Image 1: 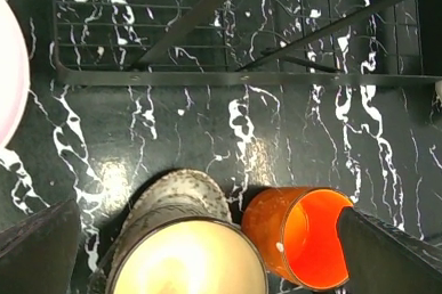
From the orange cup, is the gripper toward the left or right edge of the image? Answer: left
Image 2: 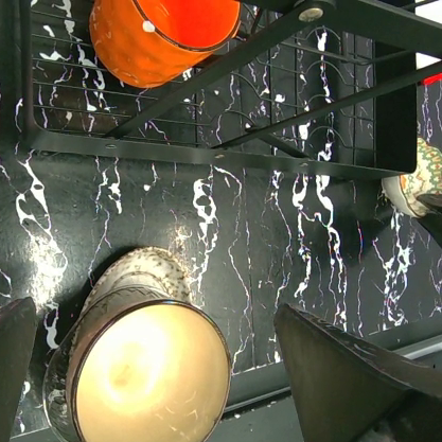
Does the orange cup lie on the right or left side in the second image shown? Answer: left
